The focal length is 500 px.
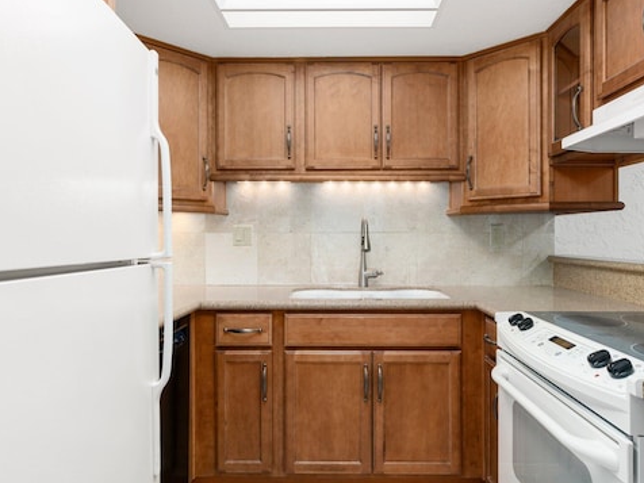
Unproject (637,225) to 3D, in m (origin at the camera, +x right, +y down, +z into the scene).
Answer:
(1.33, -0.07, 2.09)

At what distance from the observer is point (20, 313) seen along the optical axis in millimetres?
676

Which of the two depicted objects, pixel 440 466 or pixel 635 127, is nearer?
pixel 635 127

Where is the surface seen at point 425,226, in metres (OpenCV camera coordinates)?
(0.59, -0.09, 2.85)

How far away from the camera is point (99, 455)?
0.93 m

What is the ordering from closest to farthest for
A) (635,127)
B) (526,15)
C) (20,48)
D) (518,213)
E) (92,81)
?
1. (20,48)
2. (92,81)
3. (635,127)
4. (526,15)
5. (518,213)

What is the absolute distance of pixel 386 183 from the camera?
284 cm

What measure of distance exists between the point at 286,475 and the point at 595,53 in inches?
86.2

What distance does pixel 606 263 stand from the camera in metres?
2.26

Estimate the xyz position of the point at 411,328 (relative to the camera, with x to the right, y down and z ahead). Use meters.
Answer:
(0.40, 0.39, 2.25)

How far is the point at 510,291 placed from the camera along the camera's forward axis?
261cm

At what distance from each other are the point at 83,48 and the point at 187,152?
1.67 meters

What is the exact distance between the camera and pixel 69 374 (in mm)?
802

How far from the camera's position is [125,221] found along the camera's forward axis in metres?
1.03

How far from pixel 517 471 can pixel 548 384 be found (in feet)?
1.53

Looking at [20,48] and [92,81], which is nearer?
[20,48]

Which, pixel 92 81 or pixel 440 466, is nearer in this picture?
pixel 92 81

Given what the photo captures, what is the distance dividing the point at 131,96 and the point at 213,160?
5.06 feet

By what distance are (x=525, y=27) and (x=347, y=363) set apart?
1.72m

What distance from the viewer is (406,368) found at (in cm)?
225

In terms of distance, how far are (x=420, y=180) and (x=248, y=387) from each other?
53.1 inches

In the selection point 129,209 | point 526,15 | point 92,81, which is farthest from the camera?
point 526,15

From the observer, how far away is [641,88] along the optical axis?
1444 mm
